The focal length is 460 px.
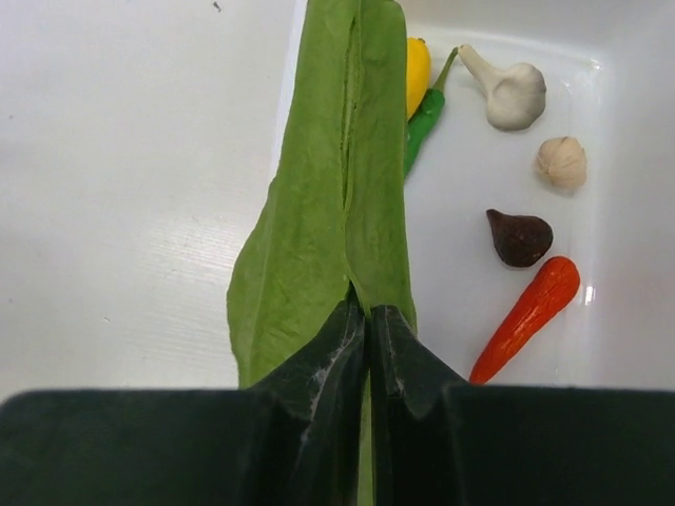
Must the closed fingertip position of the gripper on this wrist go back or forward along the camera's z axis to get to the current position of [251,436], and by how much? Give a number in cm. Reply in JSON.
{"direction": "back", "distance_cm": 11.8}

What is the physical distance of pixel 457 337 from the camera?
1.352 feet

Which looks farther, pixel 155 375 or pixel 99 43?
pixel 99 43

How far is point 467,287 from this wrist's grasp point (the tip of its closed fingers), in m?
0.291

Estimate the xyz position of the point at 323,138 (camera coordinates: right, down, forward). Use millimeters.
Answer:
(-4, -38, 150)

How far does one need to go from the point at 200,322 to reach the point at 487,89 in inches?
13.73

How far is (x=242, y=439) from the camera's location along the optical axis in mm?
31

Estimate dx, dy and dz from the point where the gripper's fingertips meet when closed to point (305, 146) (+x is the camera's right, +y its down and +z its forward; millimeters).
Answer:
(-20, -53, 3)

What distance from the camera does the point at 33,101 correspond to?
1.524 feet

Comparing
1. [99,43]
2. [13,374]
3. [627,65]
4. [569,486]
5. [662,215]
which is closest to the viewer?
[569,486]

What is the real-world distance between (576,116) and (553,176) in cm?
8.7

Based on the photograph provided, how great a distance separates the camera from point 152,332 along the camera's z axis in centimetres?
43.2

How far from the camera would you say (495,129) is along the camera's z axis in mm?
435

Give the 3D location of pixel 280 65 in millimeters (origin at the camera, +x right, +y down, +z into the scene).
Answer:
(-56, -186, 457)

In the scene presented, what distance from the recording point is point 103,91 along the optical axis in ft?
1.518

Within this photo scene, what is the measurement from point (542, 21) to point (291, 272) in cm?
40.0

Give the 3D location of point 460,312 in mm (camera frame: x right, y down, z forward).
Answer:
(115, 55, 415)

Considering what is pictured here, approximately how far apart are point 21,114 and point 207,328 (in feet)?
0.914

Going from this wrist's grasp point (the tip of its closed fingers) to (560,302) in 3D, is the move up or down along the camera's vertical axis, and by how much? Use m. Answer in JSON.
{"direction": "down", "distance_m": 0.026}

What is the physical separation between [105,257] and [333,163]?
36.5cm

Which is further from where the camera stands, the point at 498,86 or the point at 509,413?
the point at 498,86

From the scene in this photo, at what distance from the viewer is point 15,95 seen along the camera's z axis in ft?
1.529

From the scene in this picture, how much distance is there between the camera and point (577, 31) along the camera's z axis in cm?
41.2

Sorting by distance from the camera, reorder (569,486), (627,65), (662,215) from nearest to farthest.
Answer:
(569,486) → (662,215) → (627,65)

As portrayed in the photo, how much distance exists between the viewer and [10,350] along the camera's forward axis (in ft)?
1.429

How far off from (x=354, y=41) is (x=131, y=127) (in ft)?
1.233
